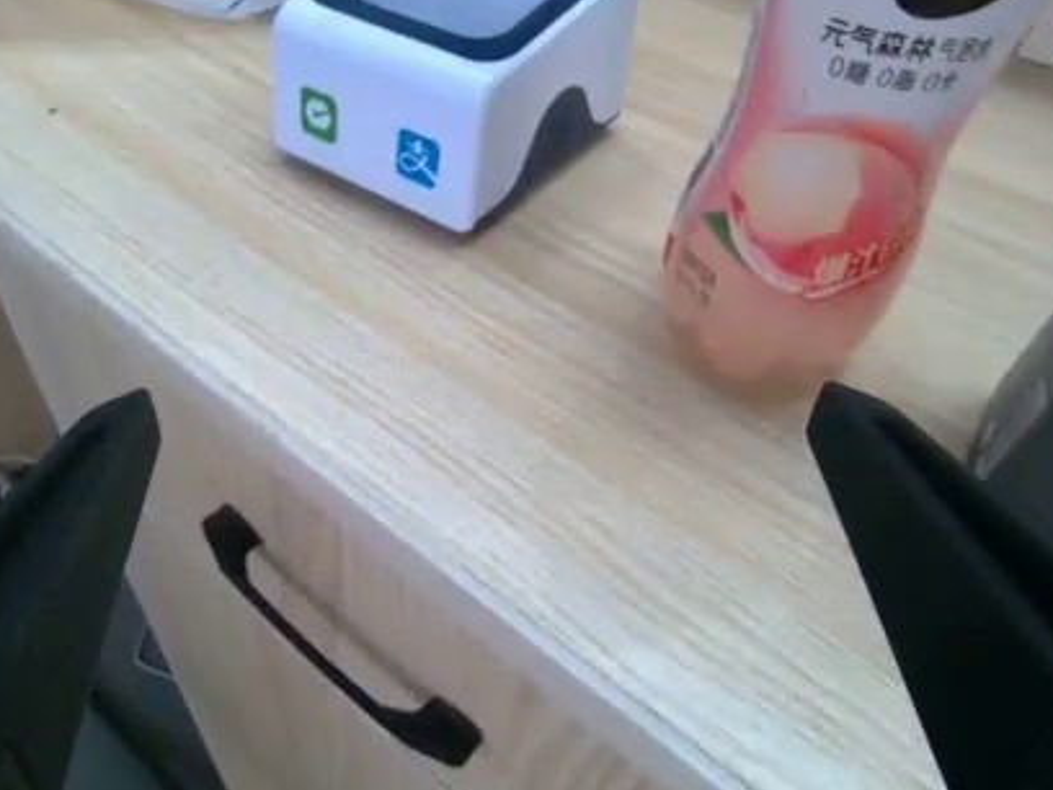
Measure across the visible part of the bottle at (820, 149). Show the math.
True size ~ 5.7 cm
Edges: (734, 105), (929, 206)
Apparent size = sqrt((929 - 734)**2 + (206 - 105)**2) = 220 px
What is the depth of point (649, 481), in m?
0.243
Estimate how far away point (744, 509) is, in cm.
23.6
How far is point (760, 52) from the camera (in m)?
0.200
